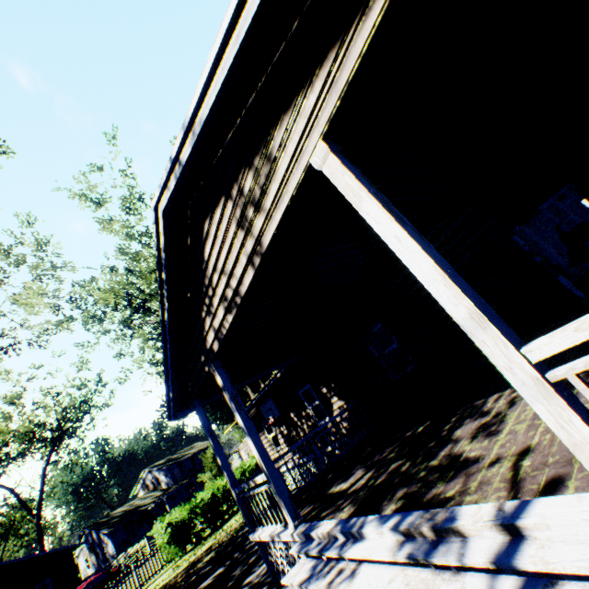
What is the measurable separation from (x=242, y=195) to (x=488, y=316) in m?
3.22

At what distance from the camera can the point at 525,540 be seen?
6.90 feet

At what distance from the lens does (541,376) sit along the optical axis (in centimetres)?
195

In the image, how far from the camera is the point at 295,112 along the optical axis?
2986 mm

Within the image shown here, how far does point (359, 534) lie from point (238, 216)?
4417mm

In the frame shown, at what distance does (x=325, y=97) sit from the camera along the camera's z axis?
8.80 ft

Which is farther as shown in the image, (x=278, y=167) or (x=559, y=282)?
(x=559, y=282)

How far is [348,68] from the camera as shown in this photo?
245cm

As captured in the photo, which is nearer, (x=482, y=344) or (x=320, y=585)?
(x=482, y=344)

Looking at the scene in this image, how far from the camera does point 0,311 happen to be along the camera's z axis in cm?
1703

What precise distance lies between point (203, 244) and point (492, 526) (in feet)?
16.9

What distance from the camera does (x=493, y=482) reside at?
2959 millimetres

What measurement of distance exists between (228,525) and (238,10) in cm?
2186

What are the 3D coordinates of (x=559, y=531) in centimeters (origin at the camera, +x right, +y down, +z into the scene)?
(177, 159, 197)

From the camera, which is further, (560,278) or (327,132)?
(560,278)

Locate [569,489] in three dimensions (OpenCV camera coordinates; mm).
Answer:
(2123, 1504, 2275)

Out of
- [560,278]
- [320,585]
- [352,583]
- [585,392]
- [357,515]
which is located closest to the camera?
[585,392]

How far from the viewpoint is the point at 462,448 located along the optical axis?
4.15 metres

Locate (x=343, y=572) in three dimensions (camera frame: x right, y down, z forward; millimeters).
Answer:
(601, 3399, 3596)

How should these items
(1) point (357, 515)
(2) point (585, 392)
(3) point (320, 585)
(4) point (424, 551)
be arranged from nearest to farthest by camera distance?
(2) point (585, 392), (4) point (424, 551), (3) point (320, 585), (1) point (357, 515)

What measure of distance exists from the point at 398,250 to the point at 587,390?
1.51 metres

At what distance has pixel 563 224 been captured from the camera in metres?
12.7

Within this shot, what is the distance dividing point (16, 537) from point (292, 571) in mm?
84363
